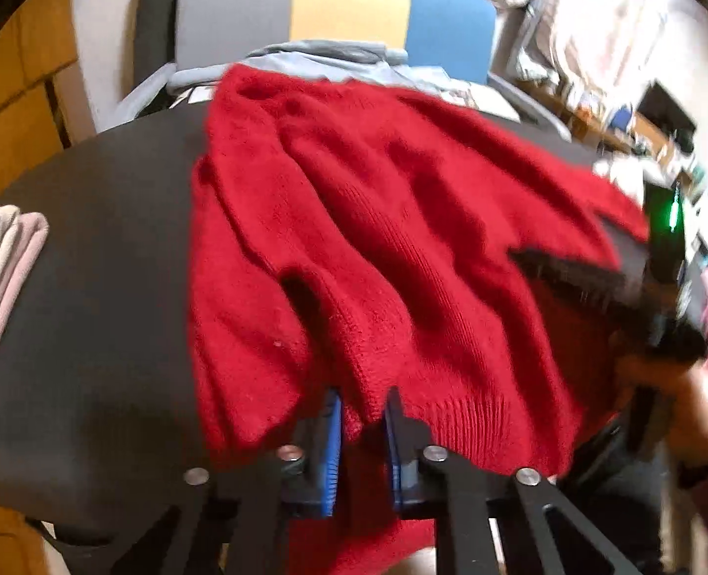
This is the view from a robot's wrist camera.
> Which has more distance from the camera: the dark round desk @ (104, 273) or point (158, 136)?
point (158, 136)
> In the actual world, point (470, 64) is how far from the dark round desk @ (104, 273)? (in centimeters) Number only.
123.2
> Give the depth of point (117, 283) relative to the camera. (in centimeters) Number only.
16.9
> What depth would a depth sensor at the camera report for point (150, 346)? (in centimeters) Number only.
14.8
